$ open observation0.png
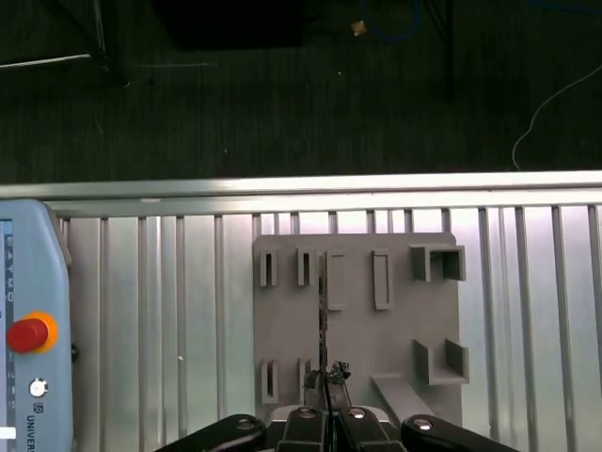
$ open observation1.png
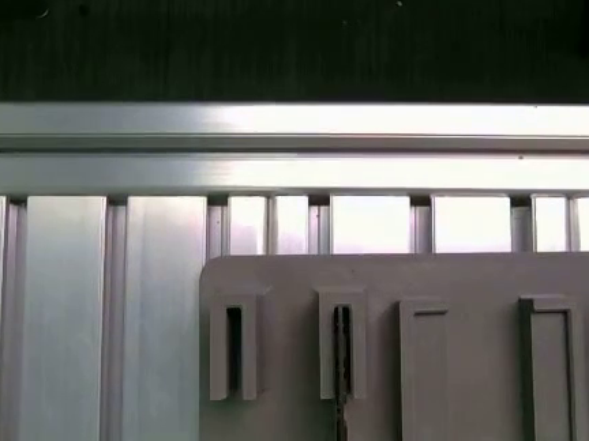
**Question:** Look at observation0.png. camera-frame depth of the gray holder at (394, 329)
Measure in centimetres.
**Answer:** 37.6 cm.

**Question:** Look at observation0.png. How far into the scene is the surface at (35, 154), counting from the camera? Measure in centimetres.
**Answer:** 119.9 cm.

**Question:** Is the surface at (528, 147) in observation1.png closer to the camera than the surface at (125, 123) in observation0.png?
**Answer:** Yes.

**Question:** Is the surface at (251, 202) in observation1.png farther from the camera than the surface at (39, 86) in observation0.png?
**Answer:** No.

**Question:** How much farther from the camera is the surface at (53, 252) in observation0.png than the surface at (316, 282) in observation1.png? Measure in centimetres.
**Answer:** 14.0 cm.

